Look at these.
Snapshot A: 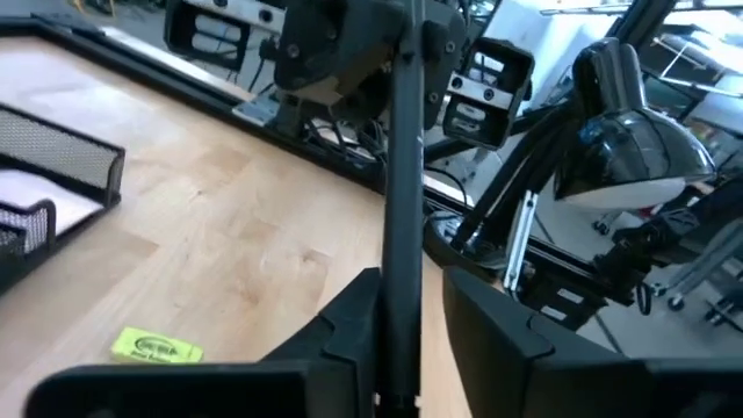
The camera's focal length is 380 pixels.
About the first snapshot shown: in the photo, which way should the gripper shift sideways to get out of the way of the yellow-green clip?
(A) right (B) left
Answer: A
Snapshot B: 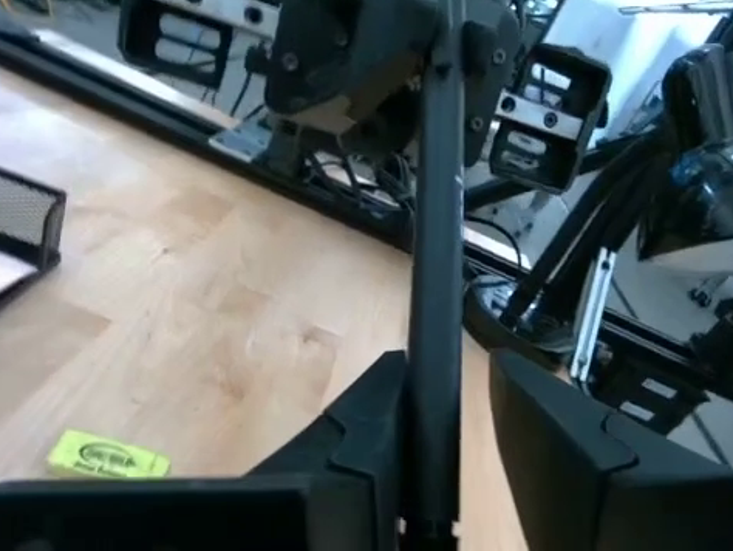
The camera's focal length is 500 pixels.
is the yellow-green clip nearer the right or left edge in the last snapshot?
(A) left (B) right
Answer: A
